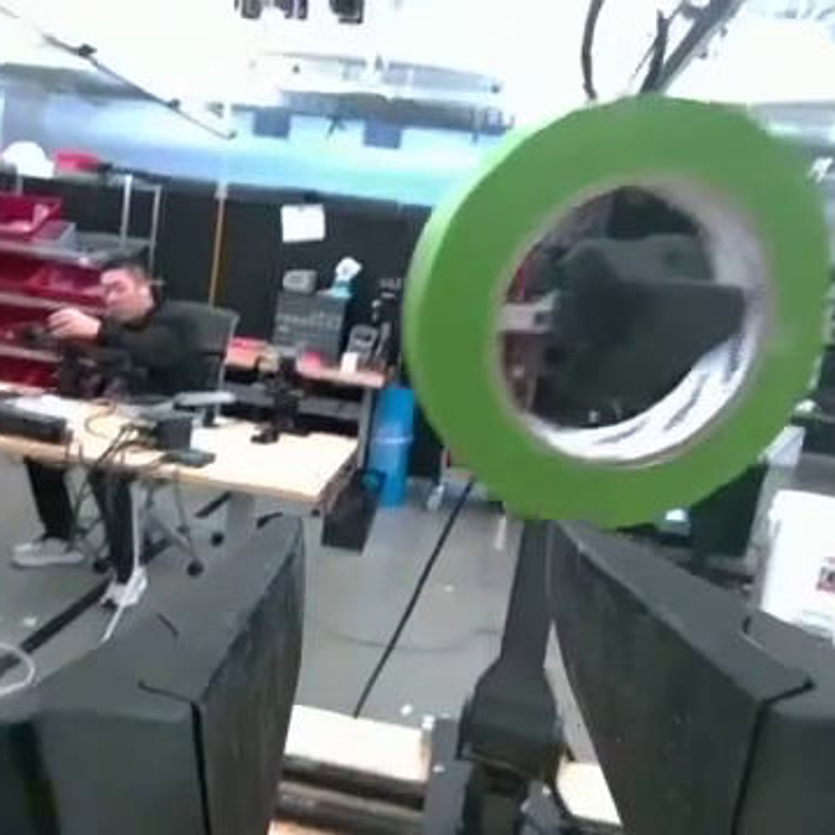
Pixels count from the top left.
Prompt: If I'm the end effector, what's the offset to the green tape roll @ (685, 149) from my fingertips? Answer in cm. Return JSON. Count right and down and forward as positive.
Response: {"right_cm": 7.1, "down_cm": -5.6, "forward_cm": 10.7}

